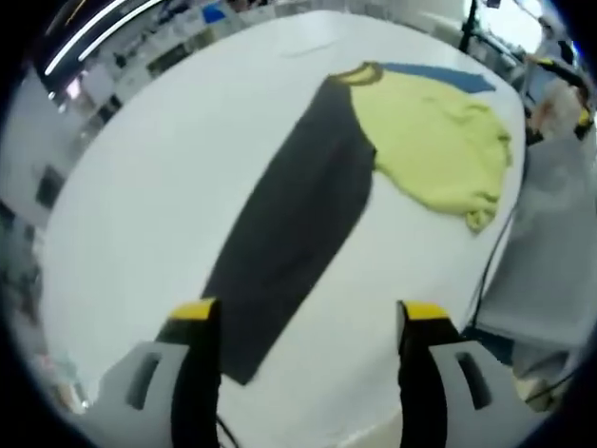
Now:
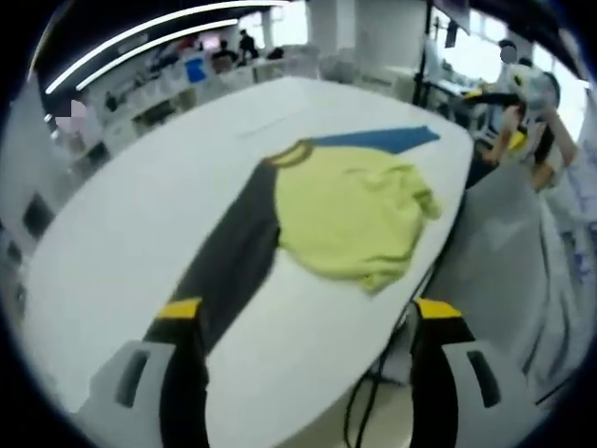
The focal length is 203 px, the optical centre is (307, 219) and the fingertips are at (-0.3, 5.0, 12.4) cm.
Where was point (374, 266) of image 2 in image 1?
[478, 203]
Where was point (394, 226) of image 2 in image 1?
[487, 165]
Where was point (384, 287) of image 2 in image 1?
[483, 228]
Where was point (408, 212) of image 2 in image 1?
[496, 153]
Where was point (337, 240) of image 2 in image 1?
[438, 168]
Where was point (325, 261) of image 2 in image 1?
[430, 190]
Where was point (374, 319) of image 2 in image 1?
[477, 261]
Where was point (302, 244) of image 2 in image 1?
[402, 170]
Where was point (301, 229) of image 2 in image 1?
[397, 152]
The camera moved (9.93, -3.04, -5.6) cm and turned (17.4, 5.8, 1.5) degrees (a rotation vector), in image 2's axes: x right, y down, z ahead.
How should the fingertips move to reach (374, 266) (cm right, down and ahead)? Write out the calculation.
Match in image 1: (478, 203)
Lens distortion: too large to triangulate
Estimated depth ≈ 26.1 cm
Right of the camera ≈ 9.2 cm
Down from the camera ≈ 6.5 cm
Offset = (right, down, depth) - fingertips = (9.2, 6.5, 26.1) - (-0.3, 5.0, 12.4) = (9.5, 1.5, 13.7) cm
Between the fingers? no
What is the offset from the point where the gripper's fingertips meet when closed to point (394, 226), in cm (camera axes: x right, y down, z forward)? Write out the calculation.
Match in image 1: (487, 165)
Lens distortion: too large to triangulate
Estimated depth ≈ 30.1 cm
Right of the camera ≈ 14.0 cm
Down from the camera ≈ 1.2 cm
Offset = (right, down, depth) - fingertips = (14.0, 1.2, 30.1) - (-0.3, 5.0, 12.4) = (14.3, -3.8, 17.7) cm
Between the fingers? no
